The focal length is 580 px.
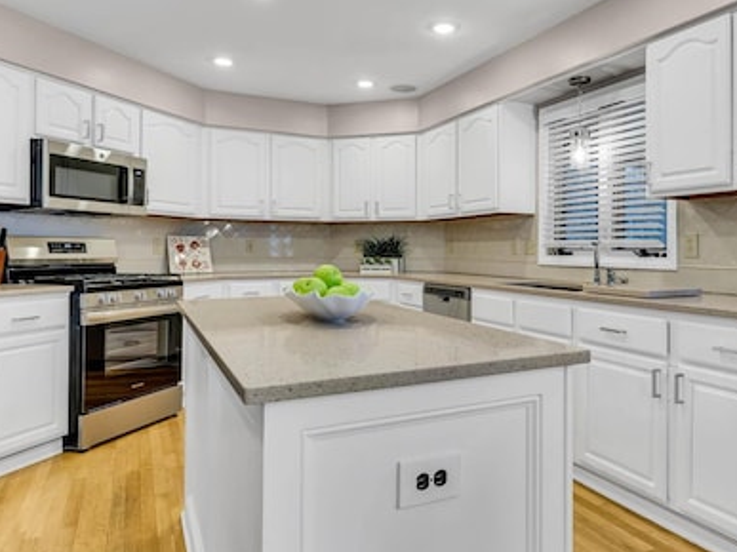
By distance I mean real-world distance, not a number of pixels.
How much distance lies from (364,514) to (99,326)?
2.79 m

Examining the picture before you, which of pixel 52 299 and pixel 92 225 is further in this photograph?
pixel 92 225

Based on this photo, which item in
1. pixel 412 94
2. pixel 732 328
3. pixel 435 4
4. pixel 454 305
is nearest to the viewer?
pixel 732 328

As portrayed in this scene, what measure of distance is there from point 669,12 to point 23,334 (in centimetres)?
350

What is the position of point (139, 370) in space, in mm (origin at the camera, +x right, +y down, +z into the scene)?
(-1369, 558, 3697)

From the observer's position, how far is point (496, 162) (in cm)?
386

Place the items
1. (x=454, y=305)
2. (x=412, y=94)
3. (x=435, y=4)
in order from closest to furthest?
1. (x=435, y=4)
2. (x=454, y=305)
3. (x=412, y=94)

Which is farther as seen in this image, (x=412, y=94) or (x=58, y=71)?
(x=412, y=94)

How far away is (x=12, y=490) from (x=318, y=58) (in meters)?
2.96

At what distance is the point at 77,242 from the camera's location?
397cm

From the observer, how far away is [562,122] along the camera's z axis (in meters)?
3.68

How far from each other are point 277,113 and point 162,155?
1095 millimetres

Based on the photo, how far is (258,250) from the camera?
5.32 metres

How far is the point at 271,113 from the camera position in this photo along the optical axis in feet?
16.2

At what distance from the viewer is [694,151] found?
235cm

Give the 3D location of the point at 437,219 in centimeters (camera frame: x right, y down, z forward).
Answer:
(57, -47, 469)

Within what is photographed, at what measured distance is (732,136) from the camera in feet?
7.18

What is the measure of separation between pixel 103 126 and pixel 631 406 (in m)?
3.46

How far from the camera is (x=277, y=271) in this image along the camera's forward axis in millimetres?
5245

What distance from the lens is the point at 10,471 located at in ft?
10.3

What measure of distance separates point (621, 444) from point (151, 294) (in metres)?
2.80

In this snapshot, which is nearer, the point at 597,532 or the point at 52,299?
the point at 597,532

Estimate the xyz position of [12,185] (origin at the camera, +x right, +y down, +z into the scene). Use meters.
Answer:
(-1.93, -0.50, 3.31)
